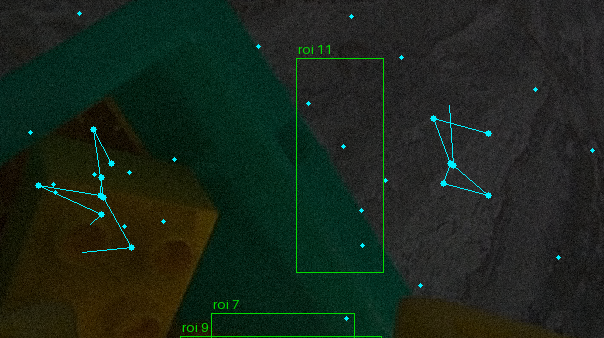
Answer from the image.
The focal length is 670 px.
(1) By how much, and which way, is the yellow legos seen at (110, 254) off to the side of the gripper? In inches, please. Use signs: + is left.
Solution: +0.8
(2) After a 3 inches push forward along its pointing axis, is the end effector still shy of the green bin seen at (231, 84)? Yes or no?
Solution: no
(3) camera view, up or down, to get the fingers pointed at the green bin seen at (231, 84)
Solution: up
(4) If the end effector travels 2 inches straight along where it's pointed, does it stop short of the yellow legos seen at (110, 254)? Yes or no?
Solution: no
